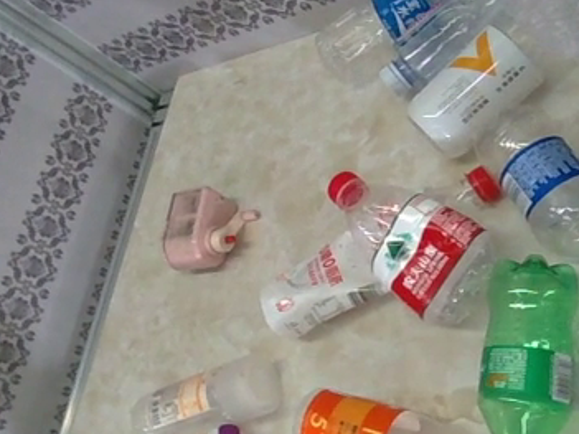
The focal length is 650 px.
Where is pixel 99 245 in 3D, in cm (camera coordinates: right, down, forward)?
(-28.3, 4.3, 97.1)

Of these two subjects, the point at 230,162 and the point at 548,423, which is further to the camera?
the point at 230,162

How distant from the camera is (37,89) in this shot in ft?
2.998

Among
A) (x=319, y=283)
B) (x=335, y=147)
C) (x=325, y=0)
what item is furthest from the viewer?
(x=325, y=0)

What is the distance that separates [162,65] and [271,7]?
0.237 metres

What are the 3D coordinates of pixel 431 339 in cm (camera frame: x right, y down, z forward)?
(11.9, 10.2, 53.6)

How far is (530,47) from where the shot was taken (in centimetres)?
58.1

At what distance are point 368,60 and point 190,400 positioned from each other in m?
0.386

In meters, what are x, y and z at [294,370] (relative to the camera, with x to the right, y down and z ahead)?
(0.005, 0.147, 0.615)

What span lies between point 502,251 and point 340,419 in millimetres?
189

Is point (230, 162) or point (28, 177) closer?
point (230, 162)

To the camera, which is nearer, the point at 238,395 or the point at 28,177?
the point at 238,395

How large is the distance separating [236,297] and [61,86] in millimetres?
453

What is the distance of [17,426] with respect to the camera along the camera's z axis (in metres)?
0.854

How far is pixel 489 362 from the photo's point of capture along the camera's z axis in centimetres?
43.7

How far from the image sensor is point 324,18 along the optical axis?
2.561ft

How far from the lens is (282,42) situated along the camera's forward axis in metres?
0.840

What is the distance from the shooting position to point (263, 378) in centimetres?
60.5

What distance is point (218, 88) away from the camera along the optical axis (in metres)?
0.897

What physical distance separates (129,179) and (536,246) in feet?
2.238

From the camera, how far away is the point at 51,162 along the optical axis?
923 mm

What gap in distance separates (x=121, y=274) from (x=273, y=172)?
10.61 inches

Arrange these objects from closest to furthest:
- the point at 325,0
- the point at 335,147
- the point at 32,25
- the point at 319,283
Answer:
the point at 319,283, the point at 335,147, the point at 325,0, the point at 32,25
